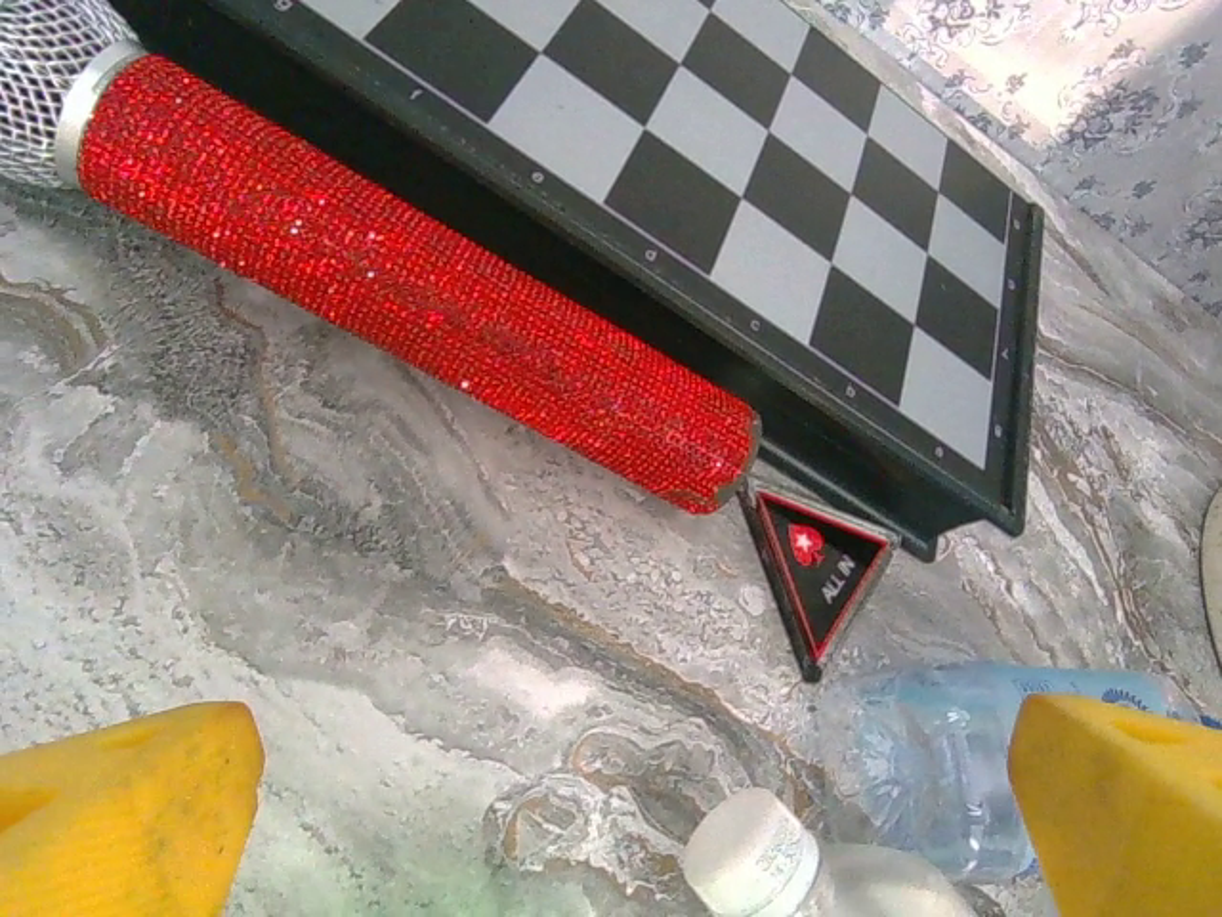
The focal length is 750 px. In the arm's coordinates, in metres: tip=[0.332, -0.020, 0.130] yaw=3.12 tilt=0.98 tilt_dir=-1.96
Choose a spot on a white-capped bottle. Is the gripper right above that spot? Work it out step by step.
White-capped bottle: at (749, 853)
Spot straight below the gripper: (419, 775)
Offset right in the image ≈ 0.068 m
Offset up in the image ≈ -0.017 m
Image right, in the arm's axes = (cos(yaw), sin(yaw)) = (cos(3.12), sin(3.12)) = (-1.000, 0.022)
Image up, in the arm's axes = (-sin(yaw), cos(yaw)) = (-0.022, -1.000)
Move = offset right * image right + offset up * image up = 0.068 * (-1.000, 0.022) + (-0.017) * (-0.022, -1.000) = (-0.068, 0.018) m
Goal = tip + move = (0.332, -0.020) + (-0.068, 0.018) = (0.264, -0.002) m
Distance to move = sqrt((-0.068)^2 + 0.018^2) = 0.070 m
Lined up (within 0.02 m)? 0.070 >= 0.02, so no
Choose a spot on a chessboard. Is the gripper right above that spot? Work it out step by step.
Chessboard: at (764, 213)
Spot straight below the gripper: (419, 775)
Offset right in the image ≈ 0.086 m
Offset up in the image ≈ 0.177 m
Image right, in the arm's axes = (cos(yaw), sin(yaw)) = (cos(3.12), sin(3.12)) = (-1.000, 0.022)
Image up, in the arm's axes = (-sin(yaw), cos(yaw)) = (-0.022, -1.000)
Move = offset right * image right + offset up * image up = 0.086 * (-1.000, 0.022) + 0.177 * (-0.022, -1.000) = (-0.090, -0.175) m
Goal = tip + move = (0.332, -0.020) + (-0.090, -0.175) = (0.242, -0.195) m
Distance to move = sqrt((-0.090)^2 + (-0.175)^2) = 0.197 m
Lined up (within 0.02 m)? 0.197 >= 0.02, so no
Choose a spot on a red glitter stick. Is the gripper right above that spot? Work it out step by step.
Red glitter stick: at (422, 316)
Spot straight below the gripper: (419, 775)
Offset right in the image ≈ -0.020 m
Offset up in the image ≈ 0.107 m
Image right, in the arm's axes = (cos(yaw), sin(yaw)) = (cos(3.12), sin(3.12)) = (-1.000, 0.022)
Image up, in the arm's axes = (-sin(yaw), cos(yaw)) = (-0.022, -1.000)
Move = offset right * image right + offset up * image up = -0.020 * (-1.000, 0.022) + 0.107 * (-0.022, -1.000) = (0.018, -0.107) m
Goal = tip + move = (0.332, -0.020) + (0.018, -0.107) = (0.350, -0.127) m
Distance to move = sqrt(0.018^2 + (-0.107)^2) = 0.109 m
Lined up (within 0.02 m)? 0.109 >= 0.02, so no
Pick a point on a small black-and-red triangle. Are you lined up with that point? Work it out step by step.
Small black-and-red triangle: at (820, 562)
Spot straight below the gripper: (419, 775)
Offset right in the image ≈ 0.127 m
Offset up in the image ≈ 0.070 m
Image right, in the arm's axes = (cos(yaw), sin(yaw)) = (cos(3.12), sin(3.12)) = (-1.000, 0.022)
Image up, in the arm's axes = (-sin(yaw), cos(yaw)) = (-0.022, -1.000)
Move = offset right * image right + offset up * image up = 0.127 * (-1.000, 0.022) + 0.070 * (-0.022, -1.000) = (-0.129, -0.067) m
Goal = tip + move = (0.332, -0.020) + (-0.129, -0.067) = (0.203, -0.087) m
Distance to move = sqrt((-0.129)^2 + (-0.067)^2) = 0.145 m
Lined up (within 0.02 m)? 0.145 >= 0.02, so no
